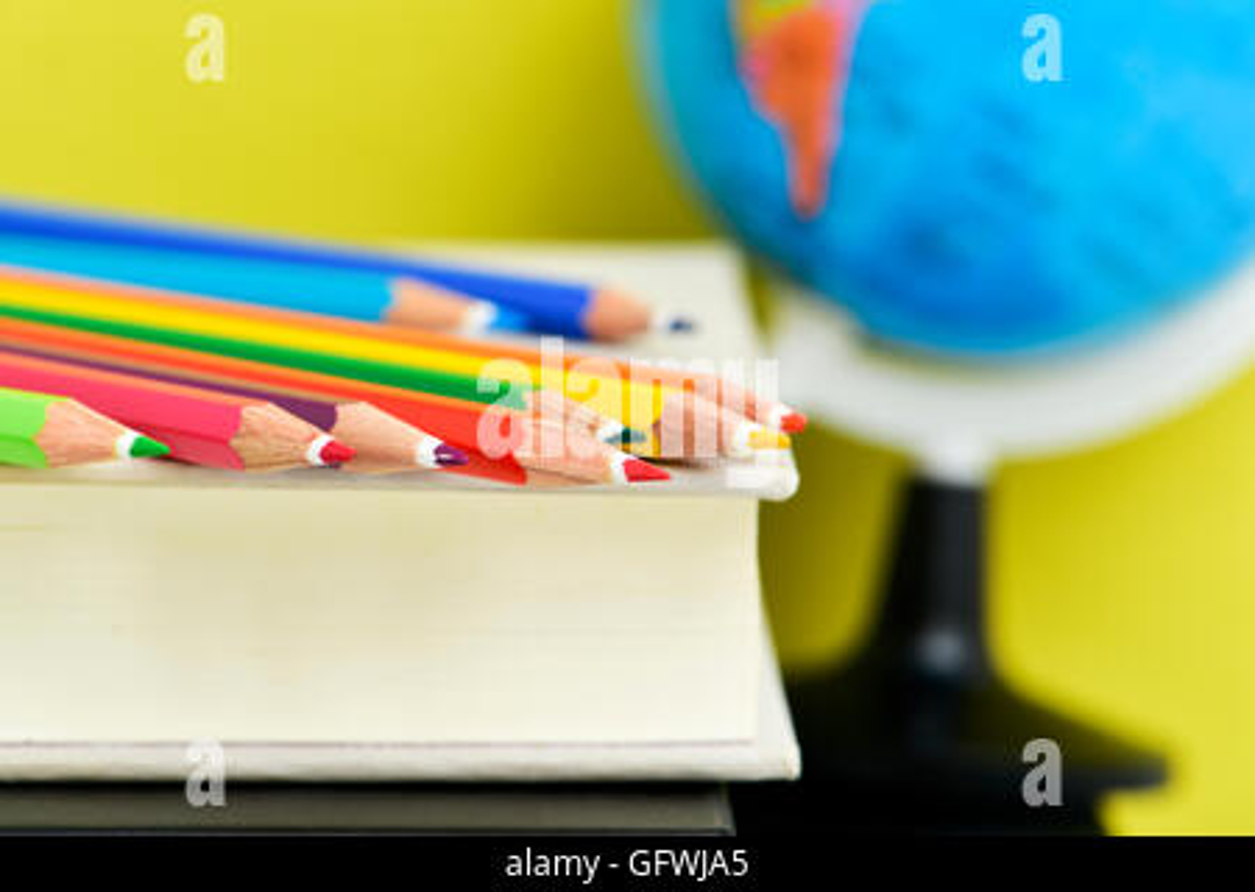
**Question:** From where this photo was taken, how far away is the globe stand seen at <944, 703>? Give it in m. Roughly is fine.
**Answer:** 0.41 m.

